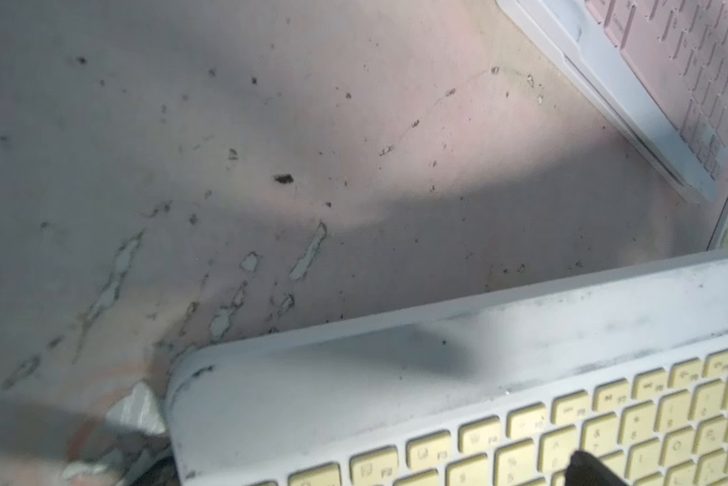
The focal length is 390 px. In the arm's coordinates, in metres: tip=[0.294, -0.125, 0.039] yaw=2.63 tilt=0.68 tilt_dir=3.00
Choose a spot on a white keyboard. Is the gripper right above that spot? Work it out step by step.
White keyboard: at (384, 437)
Going straight down, the gripper lands at: (354, 435)
Error right in the image ≈ 0.007 m
Error up in the image ≈ -0.003 m
Image right, in the arm's axes = (cos(yaw), sin(yaw)) = (cos(2.63), sin(2.63)) = (-0.872, 0.490)
Image up, in the arm's axes = (-sin(yaw), cos(yaw)) = (-0.490, -0.872)
Move = error right * image right + error up * image up = 0.007 * (-0.872, 0.490) + (-0.003) * (-0.490, -0.872) = (-0.005, 0.006) m
New position = tip + move = (0.294, -0.125) + (-0.005, 0.006) = (0.289, -0.119) m
Length of the move = sqrt((-0.005)^2 + 0.006^2) = 0.008 m
Lined up (within 0.02 m)? 0.008 < 0.02, so yes
